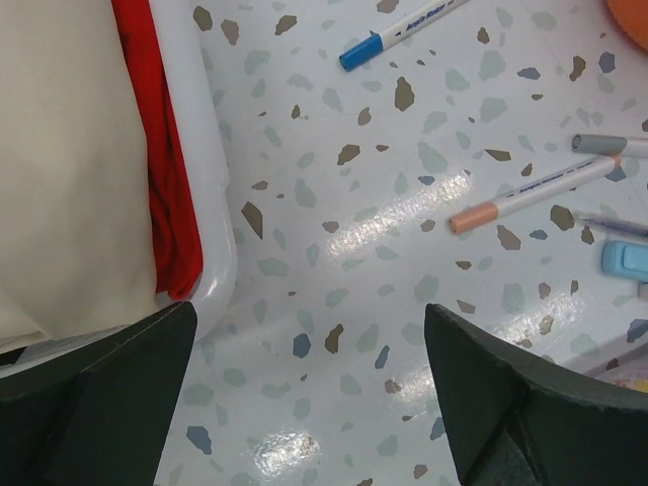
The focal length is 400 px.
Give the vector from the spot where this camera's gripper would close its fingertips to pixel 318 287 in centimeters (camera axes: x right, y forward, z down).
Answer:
(0.0, 11.8, 0.3)

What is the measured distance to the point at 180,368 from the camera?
0.435ft

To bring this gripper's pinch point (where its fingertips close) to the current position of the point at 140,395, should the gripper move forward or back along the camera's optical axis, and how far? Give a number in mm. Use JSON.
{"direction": "back", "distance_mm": 44}

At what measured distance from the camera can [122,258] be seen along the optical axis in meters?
0.17

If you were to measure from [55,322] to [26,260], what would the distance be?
25mm

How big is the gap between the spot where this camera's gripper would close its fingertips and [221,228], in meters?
0.05

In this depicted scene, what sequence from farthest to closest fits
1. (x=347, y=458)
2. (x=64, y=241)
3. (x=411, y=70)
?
(x=411, y=70) → (x=347, y=458) → (x=64, y=241)

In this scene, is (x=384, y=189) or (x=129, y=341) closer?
(x=129, y=341)

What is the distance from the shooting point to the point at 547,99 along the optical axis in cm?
27.8

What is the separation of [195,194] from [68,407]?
10.6cm

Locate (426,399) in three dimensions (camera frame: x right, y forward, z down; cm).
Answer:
(6.3, 25.8, 10.0)

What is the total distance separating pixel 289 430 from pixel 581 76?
1.048 ft

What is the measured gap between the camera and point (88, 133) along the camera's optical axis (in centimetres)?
15.3

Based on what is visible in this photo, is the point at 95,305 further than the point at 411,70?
No

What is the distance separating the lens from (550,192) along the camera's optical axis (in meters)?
0.26

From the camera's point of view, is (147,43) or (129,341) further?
(147,43)

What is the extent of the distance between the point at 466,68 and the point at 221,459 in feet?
1.04

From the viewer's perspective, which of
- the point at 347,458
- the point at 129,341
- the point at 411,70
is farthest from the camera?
the point at 411,70

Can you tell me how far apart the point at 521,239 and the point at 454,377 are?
0.612 feet

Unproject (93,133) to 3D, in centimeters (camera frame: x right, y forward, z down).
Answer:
(-9.4, 15.4, -4.5)

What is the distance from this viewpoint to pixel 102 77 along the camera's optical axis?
0.524ft

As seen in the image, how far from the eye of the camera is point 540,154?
27.4 cm

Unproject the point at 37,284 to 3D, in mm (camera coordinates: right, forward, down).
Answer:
(-106, 142, 14)

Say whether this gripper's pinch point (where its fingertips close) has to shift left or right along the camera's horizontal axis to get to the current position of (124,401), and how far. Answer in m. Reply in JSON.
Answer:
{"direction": "left", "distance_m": 0.043}

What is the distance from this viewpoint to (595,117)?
0.28 m

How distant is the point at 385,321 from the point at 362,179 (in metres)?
0.10

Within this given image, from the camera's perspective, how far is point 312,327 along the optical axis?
263 millimetres
